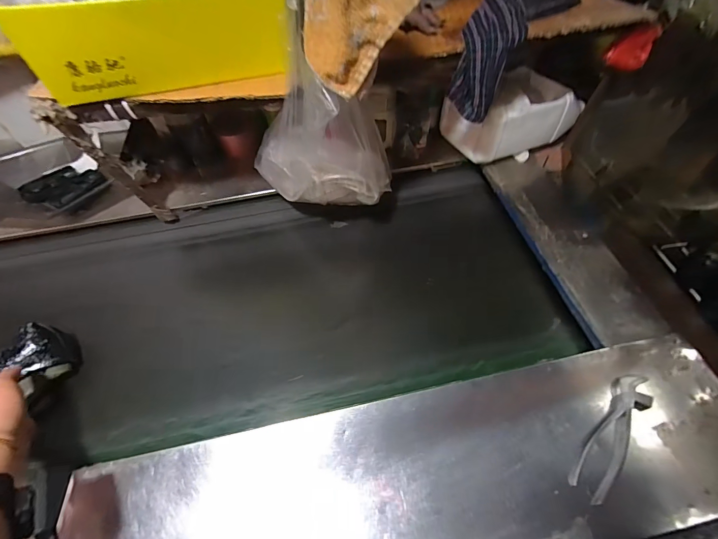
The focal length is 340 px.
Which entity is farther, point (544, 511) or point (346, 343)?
point (346, 343)

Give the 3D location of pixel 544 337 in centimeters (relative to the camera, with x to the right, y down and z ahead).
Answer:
(31.9, 11.8, 59.1)

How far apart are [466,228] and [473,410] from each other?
0.41 meters

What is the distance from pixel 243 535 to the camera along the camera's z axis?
425 mm

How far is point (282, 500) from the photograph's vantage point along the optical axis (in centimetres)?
44.6

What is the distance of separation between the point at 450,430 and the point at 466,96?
0.53 meters

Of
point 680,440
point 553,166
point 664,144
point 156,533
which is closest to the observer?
point 156,533

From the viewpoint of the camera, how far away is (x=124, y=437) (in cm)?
50.6

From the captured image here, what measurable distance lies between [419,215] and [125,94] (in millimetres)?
591

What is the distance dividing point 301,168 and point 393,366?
1.195ft

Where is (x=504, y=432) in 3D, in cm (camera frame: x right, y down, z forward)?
(20.4, 22.9, 48.2)

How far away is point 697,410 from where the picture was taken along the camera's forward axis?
0.50m

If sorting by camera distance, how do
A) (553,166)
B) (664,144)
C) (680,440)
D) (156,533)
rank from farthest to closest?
(553,166), (664,144), (680,440), (156,533)

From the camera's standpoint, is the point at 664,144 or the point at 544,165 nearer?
the point at 664,144

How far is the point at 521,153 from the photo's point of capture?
793mm

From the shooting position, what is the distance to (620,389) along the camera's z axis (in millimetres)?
507

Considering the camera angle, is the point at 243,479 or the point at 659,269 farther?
the point at 659,269

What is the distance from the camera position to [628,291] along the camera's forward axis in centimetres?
59.9

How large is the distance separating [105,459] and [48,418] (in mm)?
138

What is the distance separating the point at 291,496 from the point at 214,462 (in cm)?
11.1

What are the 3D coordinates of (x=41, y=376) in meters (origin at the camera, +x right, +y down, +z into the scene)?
(-0.494, 0.166, 0.535)

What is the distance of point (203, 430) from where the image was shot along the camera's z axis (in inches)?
20.01

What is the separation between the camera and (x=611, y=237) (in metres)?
0.77
